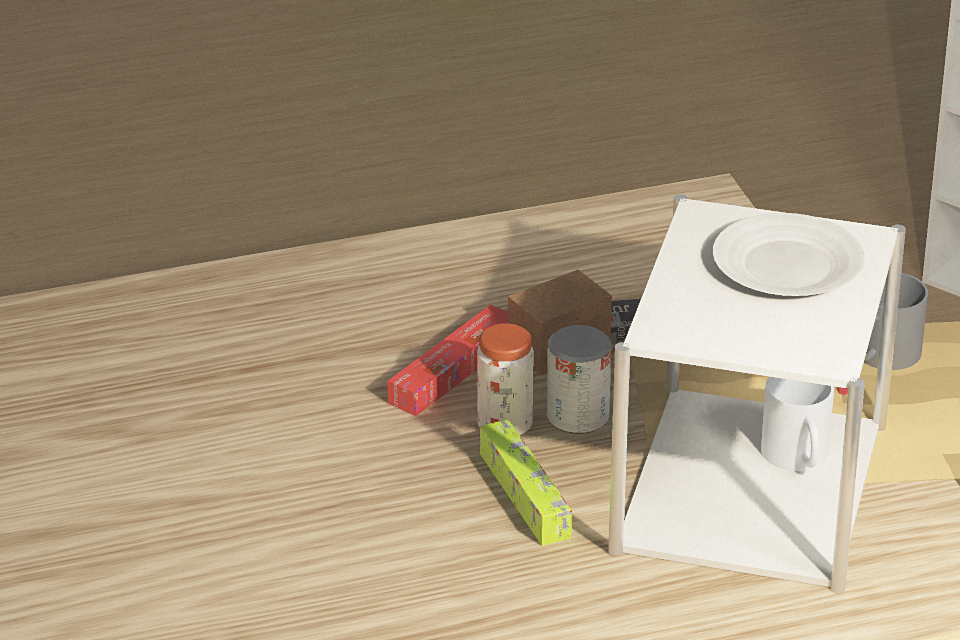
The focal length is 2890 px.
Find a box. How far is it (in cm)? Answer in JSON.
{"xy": [559, 310], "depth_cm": 347.1}
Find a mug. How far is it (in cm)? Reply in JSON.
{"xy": [796, 423], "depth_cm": 328.3}
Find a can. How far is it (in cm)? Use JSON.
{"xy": [578, 379], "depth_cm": 334.9}
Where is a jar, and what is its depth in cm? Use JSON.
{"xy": [505, 376], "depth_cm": 333.3}
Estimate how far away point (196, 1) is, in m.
5.97
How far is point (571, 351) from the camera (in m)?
3.35
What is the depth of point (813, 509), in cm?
326.3
